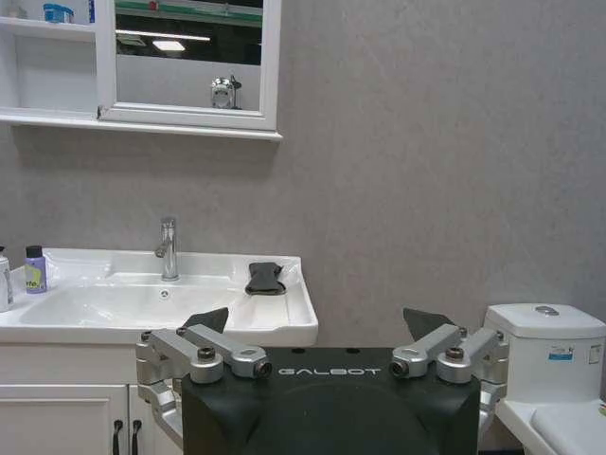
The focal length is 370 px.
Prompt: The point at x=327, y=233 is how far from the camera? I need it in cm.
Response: 116.7 centimetres.

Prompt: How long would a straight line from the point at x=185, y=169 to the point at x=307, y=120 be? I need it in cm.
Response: 39.0 centimetres.

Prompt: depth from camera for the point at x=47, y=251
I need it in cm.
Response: 106.3 centimetres.

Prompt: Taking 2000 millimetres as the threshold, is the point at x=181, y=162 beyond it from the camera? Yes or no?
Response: No.

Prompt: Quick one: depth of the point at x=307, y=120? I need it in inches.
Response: 43.2 inches.

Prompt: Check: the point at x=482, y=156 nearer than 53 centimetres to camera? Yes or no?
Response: No.

